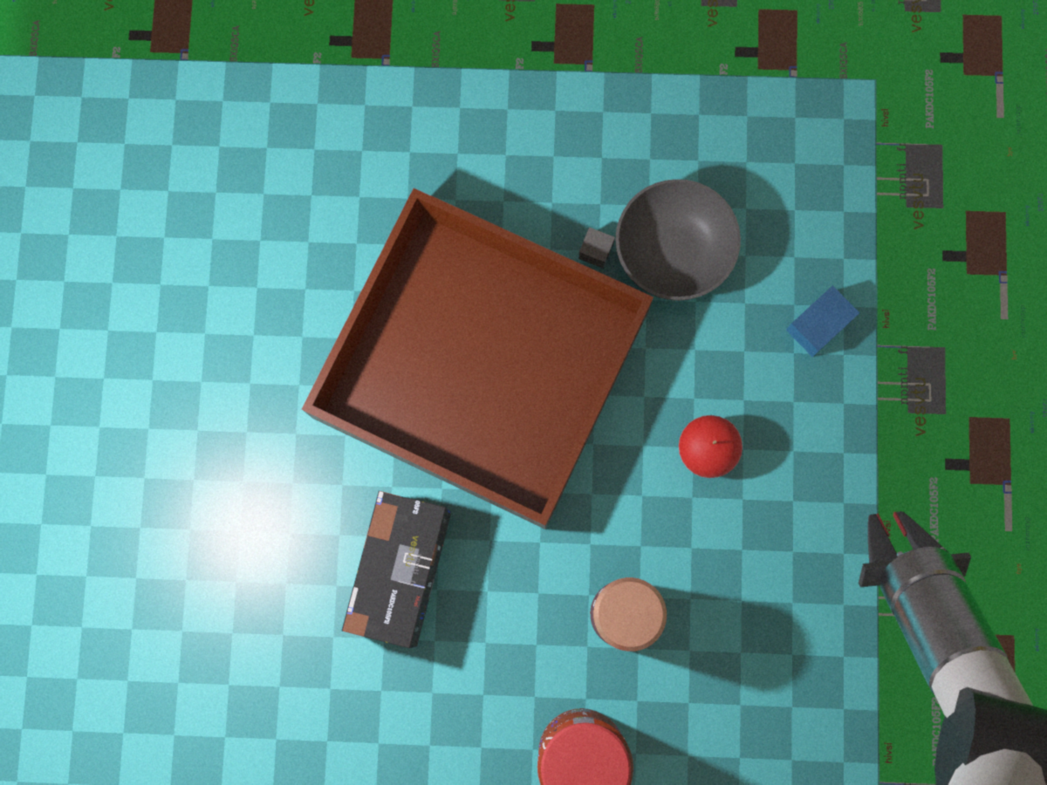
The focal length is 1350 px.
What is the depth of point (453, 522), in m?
1.357
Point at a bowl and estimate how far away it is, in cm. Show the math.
Position in the image: (678, 239)
Opposite edges: (623, 266), (733, 211)
Apparent size = √((733 − 623)² + (266 − 211)²) = 123 px
Physical size ≈ 12.4 cm
Depth = focal length × physical size ÷ apparent size = 1350 × 12.4 ÷ 123 = 136.1 cm
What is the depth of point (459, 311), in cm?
138.9
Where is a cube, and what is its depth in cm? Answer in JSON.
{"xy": [596, 248], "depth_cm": 137.1}
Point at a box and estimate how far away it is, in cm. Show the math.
Position in the image: (397, 569)
Opposite edges: (378, 640), (414, 500)
Apparent size = √((414 − 378)² + (640 − 500)²) = 145 px
Physical size ≈ 13.5 cm
Depth = focal length × physical size ÷ apparent size = 1350 × 13.5 ÷ 145 = 125.7 cm
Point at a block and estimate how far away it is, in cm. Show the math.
Position in the image: (822, 321)
Opposite edges: (798, 343), (845, 299)
Apparent size = √((845 − 798)² + (343 − 299)²) = 64 px
Physical size ≈ 6.4 cm
Depth = focal length × physical size ÷ apparent size = 1350 × 6.4 ÷ 64 = 135.0 cm
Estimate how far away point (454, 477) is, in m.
1.299
